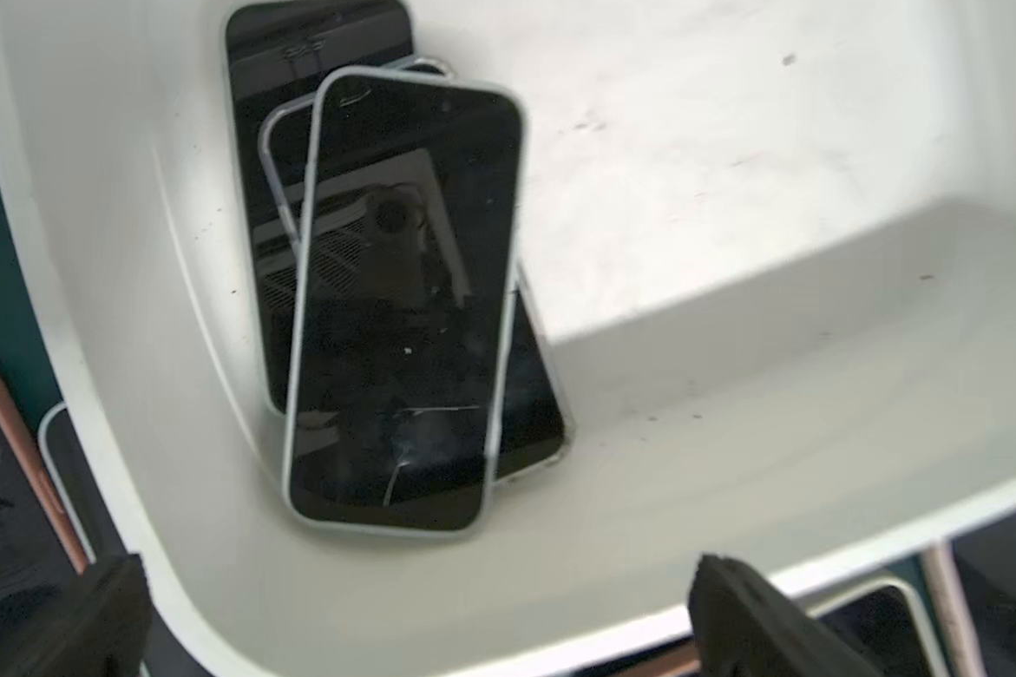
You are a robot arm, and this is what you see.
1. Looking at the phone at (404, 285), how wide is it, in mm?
71mm
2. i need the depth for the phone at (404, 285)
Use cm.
18.9cm
